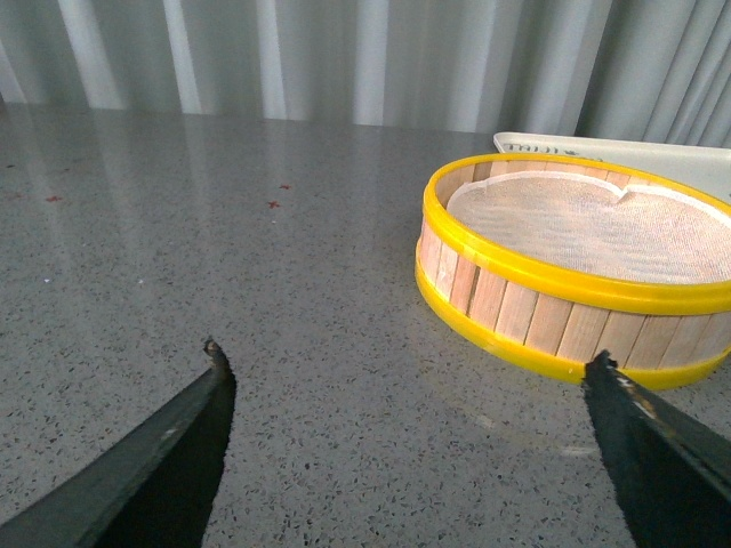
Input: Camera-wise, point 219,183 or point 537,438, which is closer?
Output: Point 537,438
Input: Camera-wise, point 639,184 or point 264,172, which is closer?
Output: Point 639,184
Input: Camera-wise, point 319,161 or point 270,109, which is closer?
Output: Point 319,161
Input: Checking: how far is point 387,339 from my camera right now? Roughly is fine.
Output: Around 28 cm
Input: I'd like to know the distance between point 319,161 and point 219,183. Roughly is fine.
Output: Around 14 cm
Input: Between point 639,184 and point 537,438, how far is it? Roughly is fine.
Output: Around 26 cm
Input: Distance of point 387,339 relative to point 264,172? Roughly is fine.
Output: Around 33 cm
